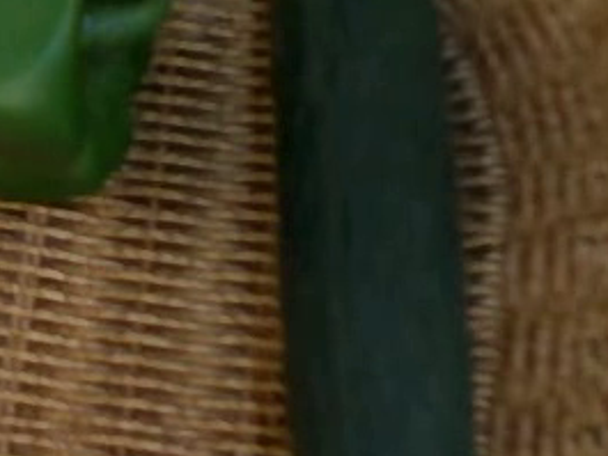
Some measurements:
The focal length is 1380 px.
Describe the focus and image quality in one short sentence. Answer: The image is blurry and low in detail.
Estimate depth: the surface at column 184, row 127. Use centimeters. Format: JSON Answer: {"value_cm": 34.3}
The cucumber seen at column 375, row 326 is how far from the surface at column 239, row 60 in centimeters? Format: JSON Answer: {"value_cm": 10.1}
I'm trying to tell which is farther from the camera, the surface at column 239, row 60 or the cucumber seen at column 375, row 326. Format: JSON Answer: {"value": "surface at column 239, row 60"}
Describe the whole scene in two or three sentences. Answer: A long, dark green object that looks like a cucumber or zucchini runs from top to bottom across a brown woven wicker surface, likely a basket. A shiny bright green object is partly visible in the upper left corner. More of the woven material curves along the right side.
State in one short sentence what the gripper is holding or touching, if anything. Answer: No gripper fingers are clearly visible, so nothing can be seen being held or touched.
